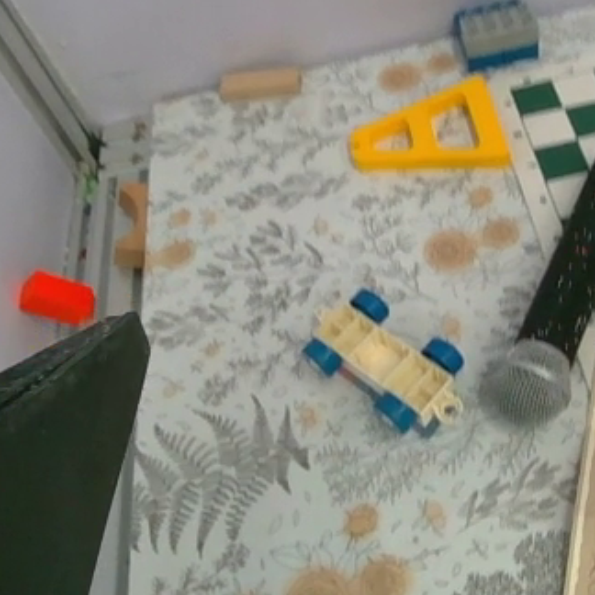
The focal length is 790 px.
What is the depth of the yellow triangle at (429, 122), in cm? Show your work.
Actual span: about 11.3 cm
Edge pixels: (363, 125), (497, 120)
Span in the image = sqrt((497 - 363)^2 + (125 - 120)^2) = 134 px
Distance from the camera = focal length * actual span / span in the image = 790 * 11.3 / 134 = 66.6 cm
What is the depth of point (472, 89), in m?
0.677
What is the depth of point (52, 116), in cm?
72.6
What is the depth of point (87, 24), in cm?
68.5
